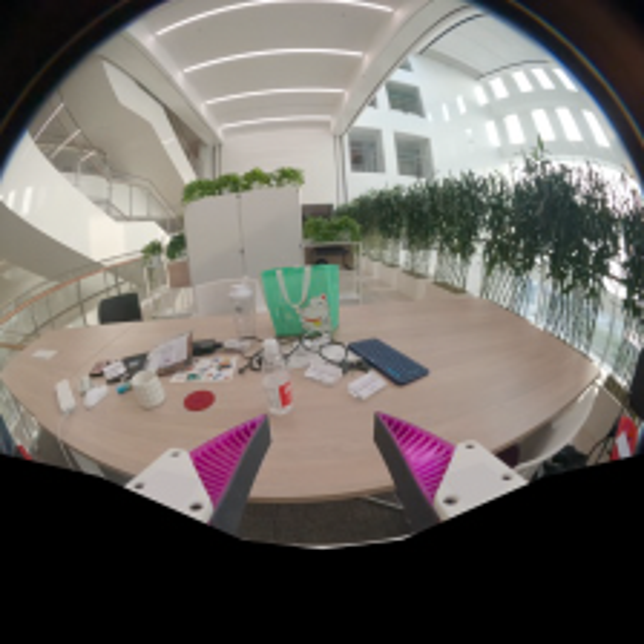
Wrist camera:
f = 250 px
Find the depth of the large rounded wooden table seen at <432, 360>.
2.3ft
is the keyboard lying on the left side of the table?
No, it's on the right side
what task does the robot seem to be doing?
It's probably about to pick up or tidy something on the cluttered table, but nothing is gripped yet so the exact task isn't clear.
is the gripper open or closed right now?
Open, jaws apart
